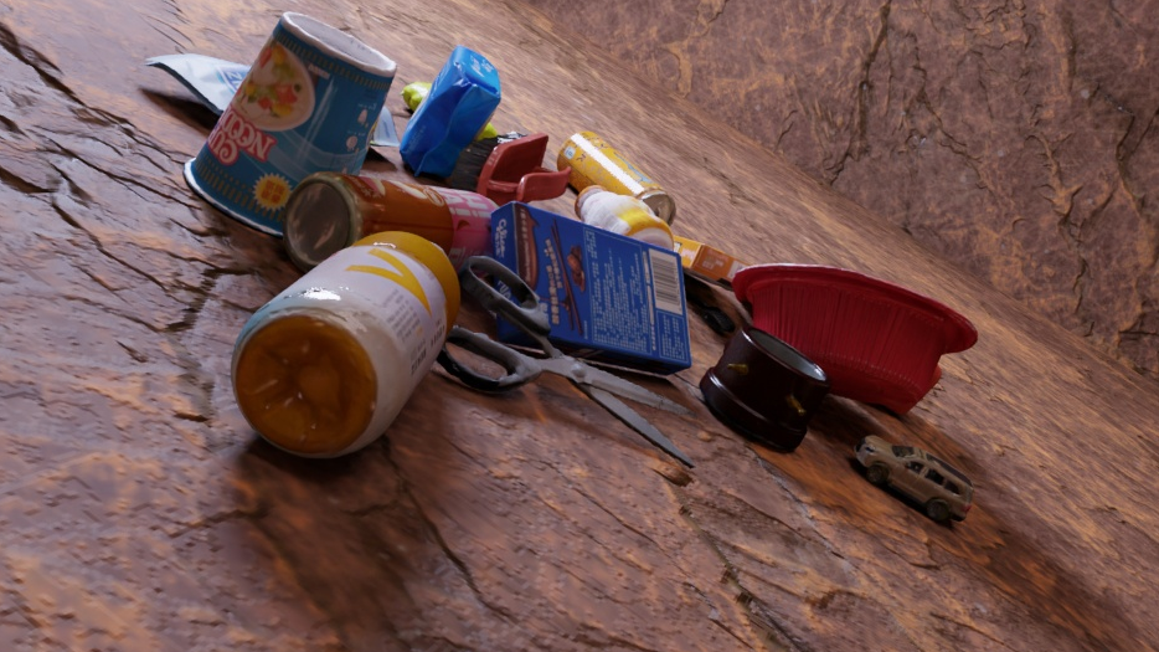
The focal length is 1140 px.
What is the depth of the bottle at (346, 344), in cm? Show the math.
Edges: (246, 421), (454, 269)
Actual size ≈ 11.7 cm
Size in pixels = √((454 − 246)² + (421 − 269)²) = 258 px
Distance = focal length × actual size ÷ size in pixels = 1140 × 11.7 ÷ 258 = 51.7 cm
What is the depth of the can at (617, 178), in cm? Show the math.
Edges: (564, 141), (670, 225)
Actual size ≈ 13.5 cm
Size in pixels = √((670 − 564)² + (225 − 141)²) = 135 px
Distance = focal length × actual size ÷ size in pixels = 1140 × 13.5 ÷ 135 = 114.0 cm
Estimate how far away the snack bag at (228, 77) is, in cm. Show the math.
Edges: (147, 64), (394, 123)
Actual size ≈ 18.5 cm
Size in pixels = √((394 − 147)² + (123 − 64)²) = 254 px
Distance = focal length × actual size ÷ size in pixels = 1140 × 18.5 ÷ 254 = 83.0 cm
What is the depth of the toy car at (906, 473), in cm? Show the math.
Edges: (858, 442), (970, 510)
Actual size ≈ 9.5 cm
Size in pixels = √((970 − 858)² + (510 − 442)²) = 131 px
Distance = focal length × actual size ÷ size in pixels = 1140 × 9.5 ÷ 131 = 82.7 cm
